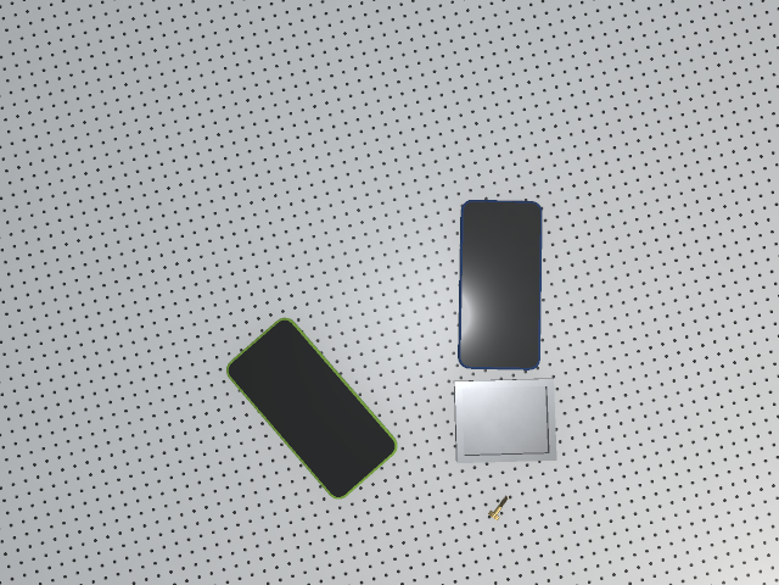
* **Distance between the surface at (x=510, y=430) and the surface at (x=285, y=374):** 7.7 inches
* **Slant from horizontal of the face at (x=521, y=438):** 0°
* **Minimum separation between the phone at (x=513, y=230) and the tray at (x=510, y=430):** 0.3 inches
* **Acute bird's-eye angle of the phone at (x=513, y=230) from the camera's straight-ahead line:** 2°
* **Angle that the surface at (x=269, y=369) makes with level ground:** 0°
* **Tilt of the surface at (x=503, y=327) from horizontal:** 0°
